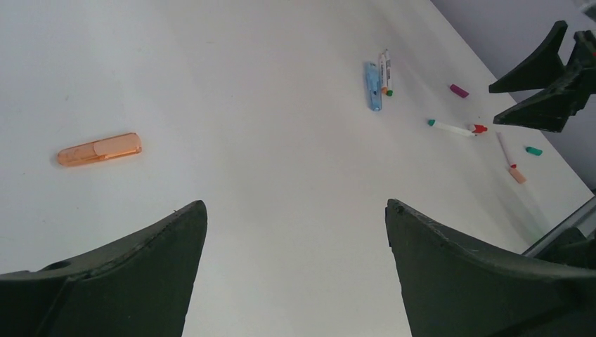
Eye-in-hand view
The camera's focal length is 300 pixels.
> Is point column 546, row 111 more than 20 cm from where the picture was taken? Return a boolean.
True
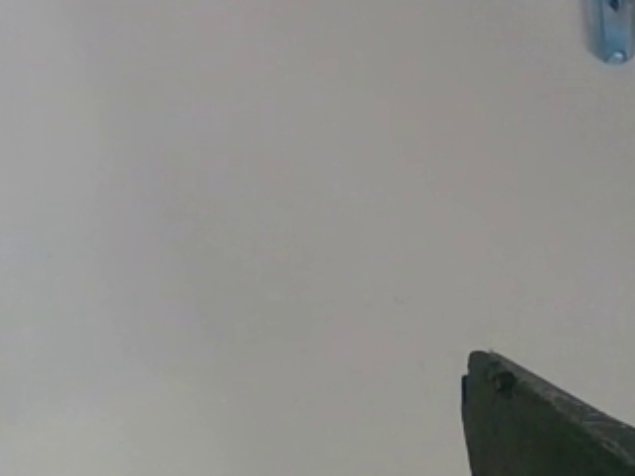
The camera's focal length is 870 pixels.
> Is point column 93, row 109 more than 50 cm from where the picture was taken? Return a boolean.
False
